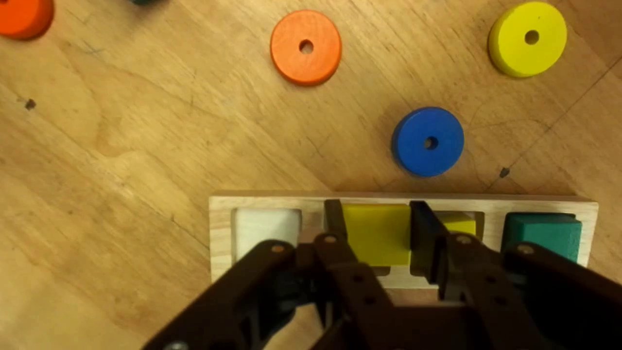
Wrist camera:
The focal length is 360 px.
### From the camera's viewpoint, would 'go right of the yellow square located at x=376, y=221' be a good hint for finding the yellow disc located at x=527, y=33?
yes

### If things can only be pushed rightward in the camera's view, which of the yellow square or the yellow disc located at x=527, y=33 should be pushed to widen the gap between them?
the yellow disc

### A curtain is lowered over the photo from its top edge. Which of the yellow square or the yellow disc located at x=527, y=33 gets covered first?
the yellow disc

